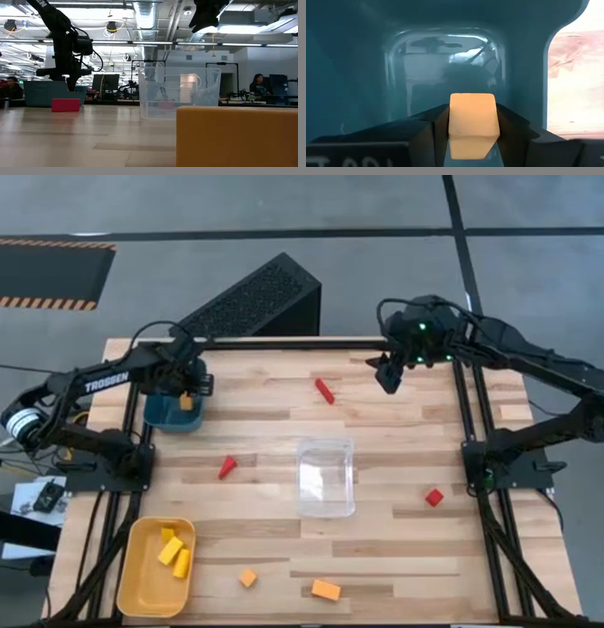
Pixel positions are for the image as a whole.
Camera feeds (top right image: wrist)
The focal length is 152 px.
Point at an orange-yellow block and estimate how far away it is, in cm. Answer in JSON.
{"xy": [472, 115], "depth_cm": 8.7}
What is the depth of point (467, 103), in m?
0.091
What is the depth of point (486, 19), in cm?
13.2
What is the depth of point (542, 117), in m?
0.097
